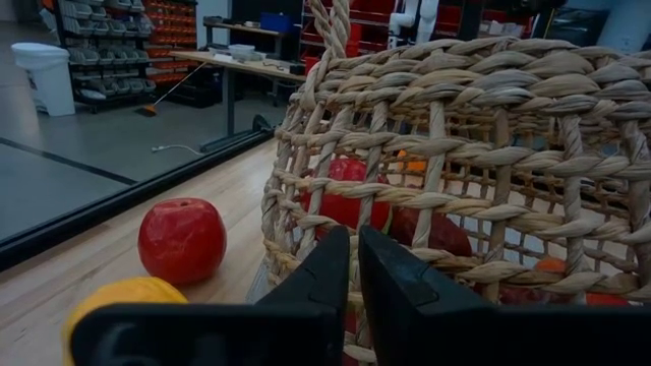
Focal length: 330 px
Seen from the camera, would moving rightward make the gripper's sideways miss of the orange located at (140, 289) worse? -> Yes
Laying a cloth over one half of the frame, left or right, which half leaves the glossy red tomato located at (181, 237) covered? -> Left
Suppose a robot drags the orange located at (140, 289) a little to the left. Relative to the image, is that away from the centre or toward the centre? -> Away from the centre
